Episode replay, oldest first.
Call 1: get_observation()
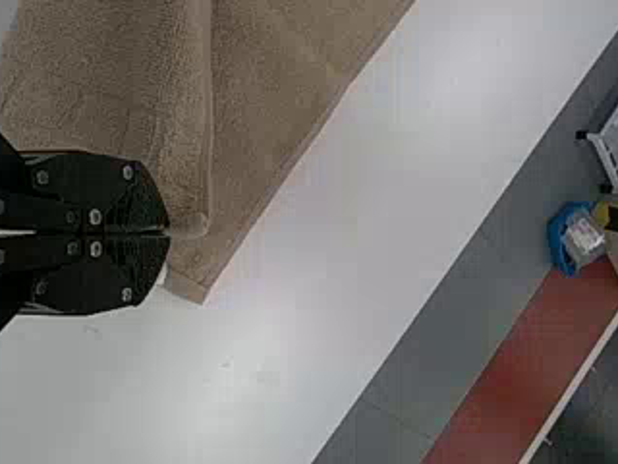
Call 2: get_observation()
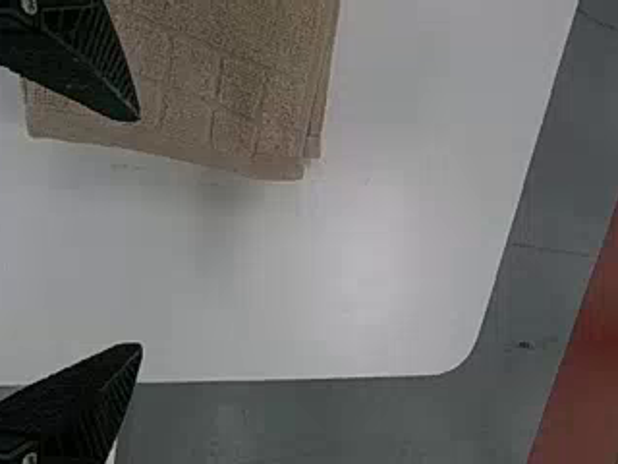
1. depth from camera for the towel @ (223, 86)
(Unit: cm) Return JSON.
{"result_cm": 24.4}
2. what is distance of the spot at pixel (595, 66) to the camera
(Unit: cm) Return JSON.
{"result_cm": 151.1}
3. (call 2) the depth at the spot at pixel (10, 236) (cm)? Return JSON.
{"result_cm": 22.4}
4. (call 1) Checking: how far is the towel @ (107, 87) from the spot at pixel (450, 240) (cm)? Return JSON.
{"result_cm": 35.0}
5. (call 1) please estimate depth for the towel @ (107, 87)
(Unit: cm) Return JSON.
{"result_cm": 24.8}
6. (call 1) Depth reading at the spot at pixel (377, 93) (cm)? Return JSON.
{"result_cm": 36.3}
